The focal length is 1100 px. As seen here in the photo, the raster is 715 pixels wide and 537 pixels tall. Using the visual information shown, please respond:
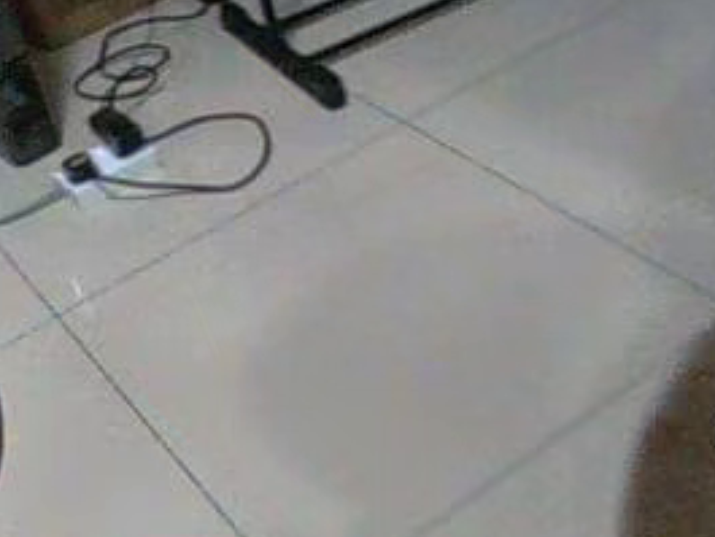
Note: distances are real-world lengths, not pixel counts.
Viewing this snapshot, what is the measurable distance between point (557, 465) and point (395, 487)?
0.506 feet

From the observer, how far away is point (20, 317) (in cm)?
134.8

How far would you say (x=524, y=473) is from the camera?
41.19 inches

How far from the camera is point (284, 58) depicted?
163.8 cm

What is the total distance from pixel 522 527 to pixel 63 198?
0.833 metres

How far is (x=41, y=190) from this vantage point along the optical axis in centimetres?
154.3

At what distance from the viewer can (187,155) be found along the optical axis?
1.544m

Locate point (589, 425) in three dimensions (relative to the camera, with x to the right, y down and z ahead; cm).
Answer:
(22.3, 15.2, 107.6)

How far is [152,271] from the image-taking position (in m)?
1.365

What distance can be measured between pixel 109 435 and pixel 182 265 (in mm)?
271

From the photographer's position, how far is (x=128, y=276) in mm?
1369

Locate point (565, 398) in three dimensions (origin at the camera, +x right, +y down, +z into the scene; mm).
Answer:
(205, 130, 1107)

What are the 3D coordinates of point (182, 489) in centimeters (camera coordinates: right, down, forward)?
(-17.9, 22.6, 110.1)

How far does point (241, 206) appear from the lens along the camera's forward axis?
143.2 centimetres

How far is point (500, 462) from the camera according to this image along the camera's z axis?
3.483 feet
